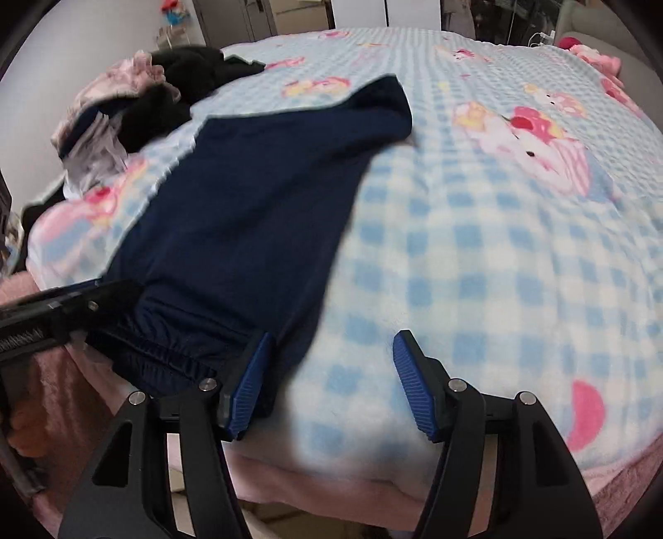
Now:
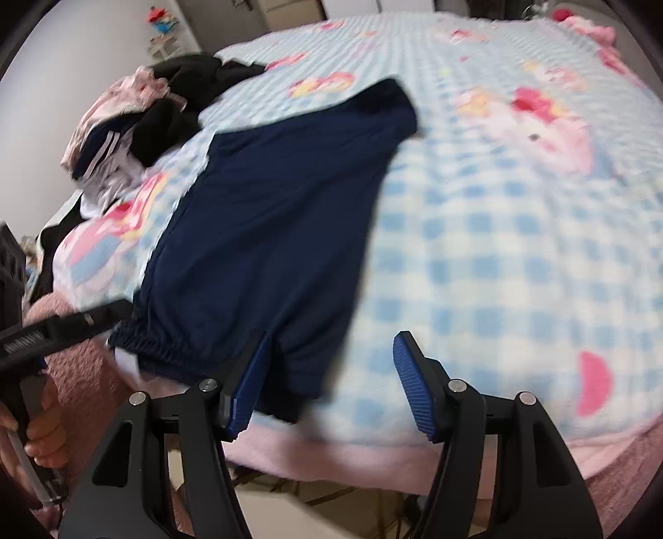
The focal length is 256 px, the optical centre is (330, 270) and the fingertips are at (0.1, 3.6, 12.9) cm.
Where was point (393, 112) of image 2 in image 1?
[385, 115]
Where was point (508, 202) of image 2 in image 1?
[500, 215]
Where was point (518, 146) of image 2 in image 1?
[513, 162]
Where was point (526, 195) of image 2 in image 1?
[520, 210]
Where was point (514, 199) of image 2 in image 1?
[507, 213]
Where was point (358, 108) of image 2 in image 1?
[350, 106]
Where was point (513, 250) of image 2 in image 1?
[504, 264]
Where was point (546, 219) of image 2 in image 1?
[540, 237]
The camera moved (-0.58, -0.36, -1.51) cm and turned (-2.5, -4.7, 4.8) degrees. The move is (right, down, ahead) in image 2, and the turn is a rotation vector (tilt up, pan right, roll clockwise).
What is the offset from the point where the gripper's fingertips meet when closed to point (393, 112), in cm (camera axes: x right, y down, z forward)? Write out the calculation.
Match in image 1: (385, 115)
Lens distortion: too large to triangulate
Estimated depth: about 19.7 cm
Right of the camera: about 5.8 cm
Down from the camera: about -14.5 cm
Offset = (right, down, depth) - fingertips = (5.8, -14.5, 19.7) - (0.1, 3.6, 12.9) = (5.7, -18.1, 6.8) cm
Would closing now pinch that exact spot? no
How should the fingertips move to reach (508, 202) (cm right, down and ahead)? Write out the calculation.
Match in image 1: (500, 215)
Lens distortion: too large to triangulate
Estimated depth: about 12.3 cm
Right of the camera: about 10.8 cm
Down from the camera: about -4.1 cm
Offset = (right, down, depth) - fingertips = (10.8, -4.1, 12.3) - (0.1, 3.6, 12.9) = (10.7, -7.7, -0.6) cm
Would closing now pinch that exact spot? no
